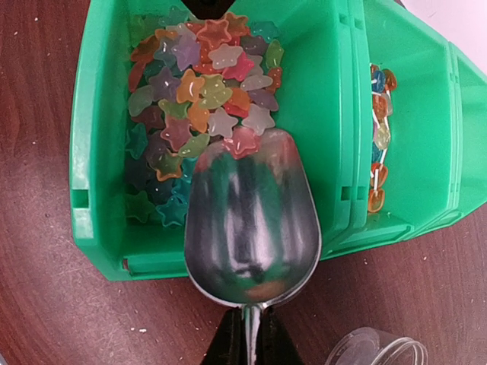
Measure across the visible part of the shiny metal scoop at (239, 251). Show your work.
Real size ~ 5.4 cm
Opposite edges: (186, 264), (319, 233)
Size in pixels = sqrt((319 - 186)**2 + (264 - 233)**2) = 137 px
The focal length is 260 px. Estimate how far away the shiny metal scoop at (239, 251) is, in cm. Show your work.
Depth = focal length * real size / size in pixels = 260 * 5.4 / 137 = 10.2 cm
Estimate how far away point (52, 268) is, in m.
0.132
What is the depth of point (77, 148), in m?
0.077
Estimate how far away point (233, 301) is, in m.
0.085
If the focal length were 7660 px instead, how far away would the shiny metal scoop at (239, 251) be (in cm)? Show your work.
Depth = focal length * real size / size in pixels = 7660 * 5.4 / 137 = 301.9 cm
